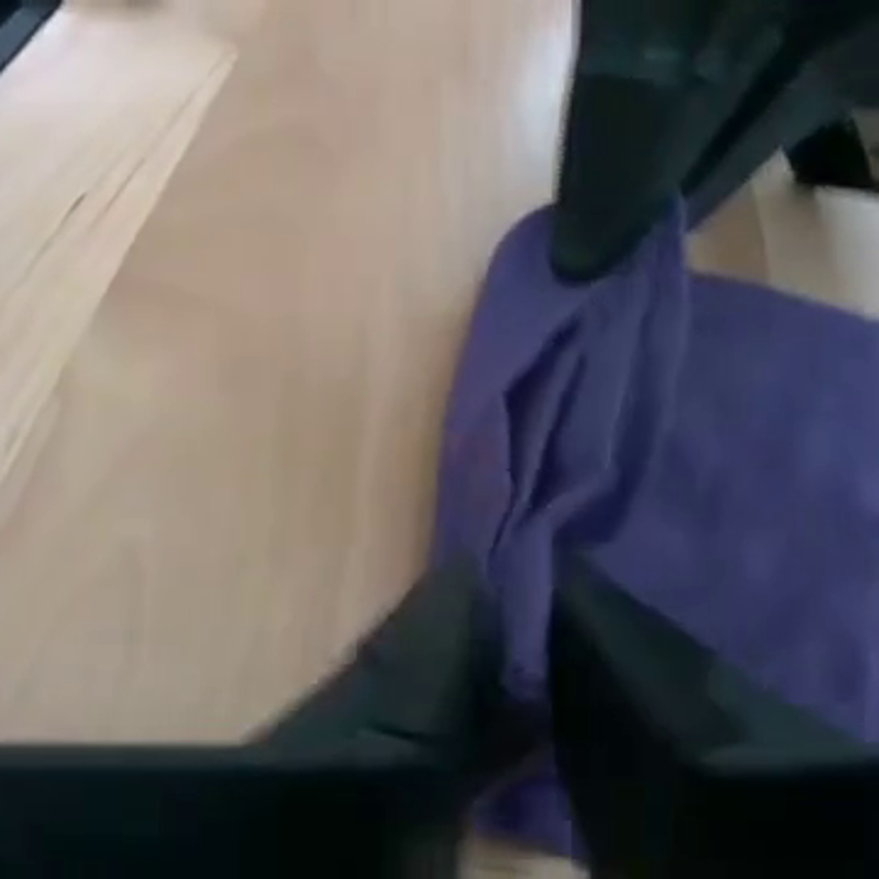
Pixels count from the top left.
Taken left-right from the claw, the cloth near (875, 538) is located 2.7 inches to the right.
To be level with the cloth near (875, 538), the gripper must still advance 1.2 inches.
